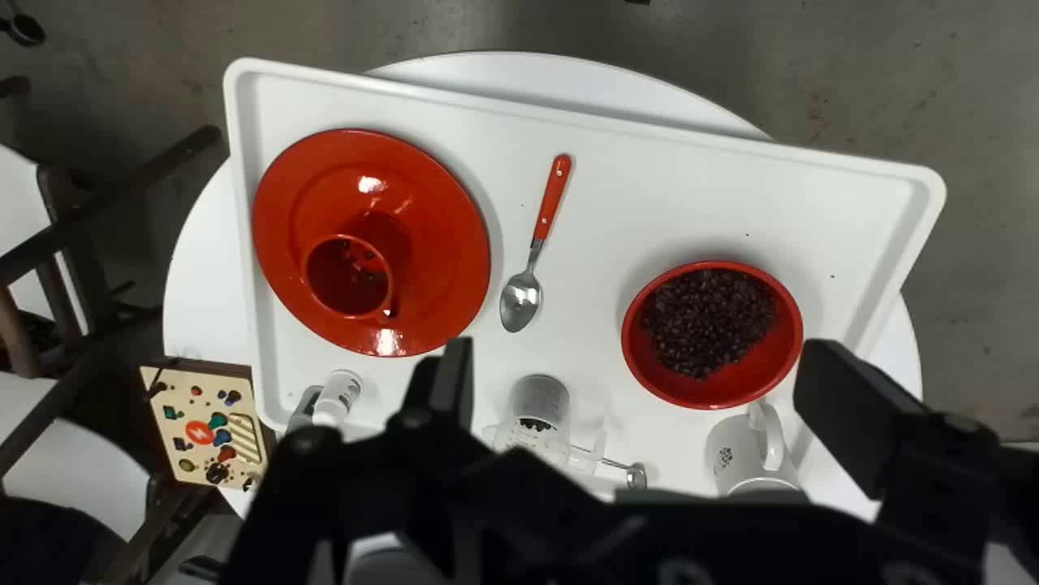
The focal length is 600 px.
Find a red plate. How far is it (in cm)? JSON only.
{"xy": [347, 173], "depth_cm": 60.0}
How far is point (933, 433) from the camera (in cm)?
11.2
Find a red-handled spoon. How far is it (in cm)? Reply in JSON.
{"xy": [521, 293], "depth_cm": 62.4}
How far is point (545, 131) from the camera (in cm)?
55.4
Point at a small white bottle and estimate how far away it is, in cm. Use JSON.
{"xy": [341, 391], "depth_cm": 70.5}
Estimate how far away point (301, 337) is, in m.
0.717
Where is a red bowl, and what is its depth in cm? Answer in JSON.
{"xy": [744, 379], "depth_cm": 59.8}
